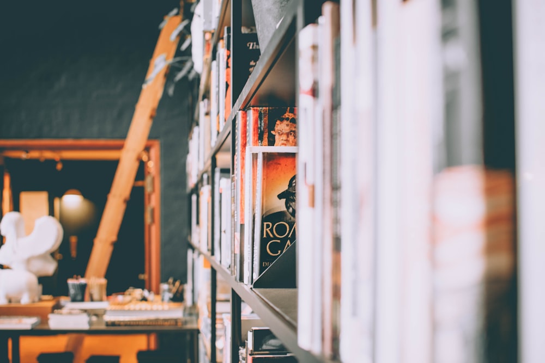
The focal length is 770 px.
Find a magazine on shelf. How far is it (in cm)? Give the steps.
Location: (310, 192)
Endpoints: (307, 26), (313, 350)
Apparent size = √((313 - 307)² + (350 - 26)²) = 324 px
True size ≈ 28.0 cm
Depth = focal length · true size / apparent size = 770 · 28.0 / 324 = 66.5 cm
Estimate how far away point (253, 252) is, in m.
0.976
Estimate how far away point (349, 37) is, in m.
0.604
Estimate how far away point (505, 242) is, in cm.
52.3
